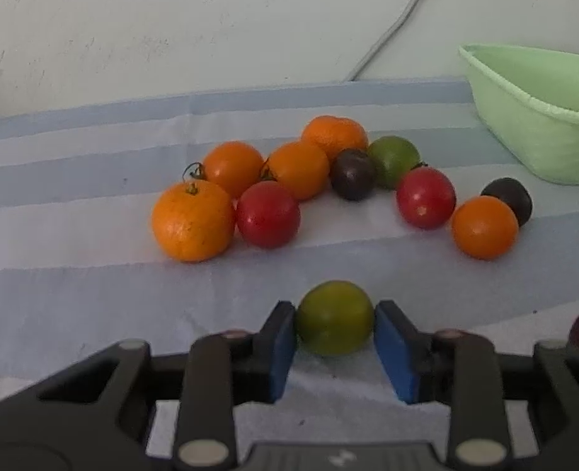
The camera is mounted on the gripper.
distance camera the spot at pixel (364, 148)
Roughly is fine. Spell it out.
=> two hundred fifty-two millimetres
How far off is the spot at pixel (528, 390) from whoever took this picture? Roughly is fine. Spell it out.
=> eighty-seven millimetres
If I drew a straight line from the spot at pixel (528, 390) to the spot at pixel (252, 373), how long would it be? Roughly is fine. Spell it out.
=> sixty millimetres
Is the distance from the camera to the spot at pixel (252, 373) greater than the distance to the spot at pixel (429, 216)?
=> no
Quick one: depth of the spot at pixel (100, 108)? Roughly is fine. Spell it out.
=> three hundred seventy millimetres
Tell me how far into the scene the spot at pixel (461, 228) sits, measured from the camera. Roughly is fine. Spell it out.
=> one hundred ninety-six millimetres
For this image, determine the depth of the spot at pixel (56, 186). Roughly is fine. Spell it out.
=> two hundred fifty-eight millimetres
